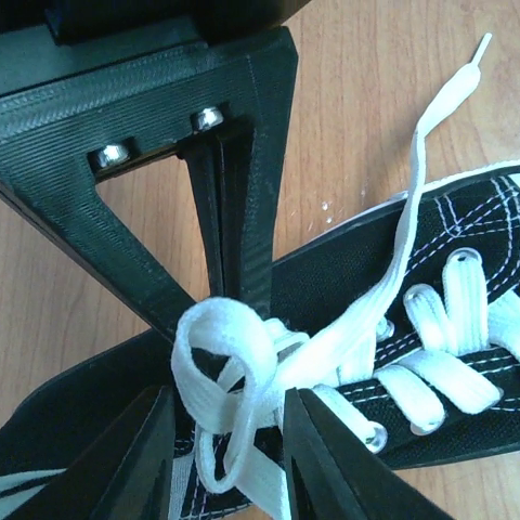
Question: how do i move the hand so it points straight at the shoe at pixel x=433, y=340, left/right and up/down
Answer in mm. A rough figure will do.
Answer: 56 right, 3 up

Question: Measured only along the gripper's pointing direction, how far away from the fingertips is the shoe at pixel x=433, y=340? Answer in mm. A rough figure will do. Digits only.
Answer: 25

